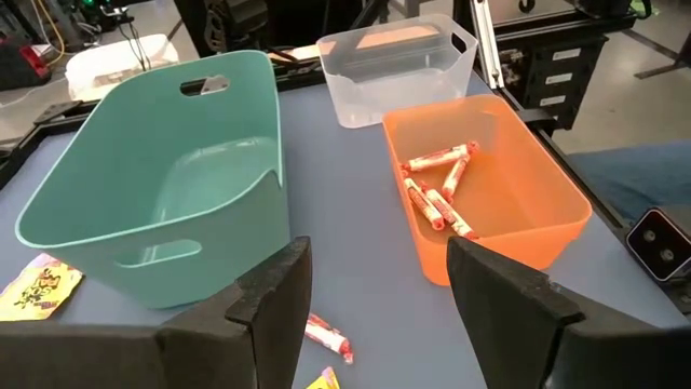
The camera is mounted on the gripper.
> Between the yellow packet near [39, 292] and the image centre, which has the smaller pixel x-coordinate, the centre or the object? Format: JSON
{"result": "the object"}
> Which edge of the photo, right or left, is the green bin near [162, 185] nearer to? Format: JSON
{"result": "left"}
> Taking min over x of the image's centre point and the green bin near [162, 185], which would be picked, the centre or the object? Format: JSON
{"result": "the object"}
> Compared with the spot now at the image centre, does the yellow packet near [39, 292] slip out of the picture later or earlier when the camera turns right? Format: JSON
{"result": "earlier"}
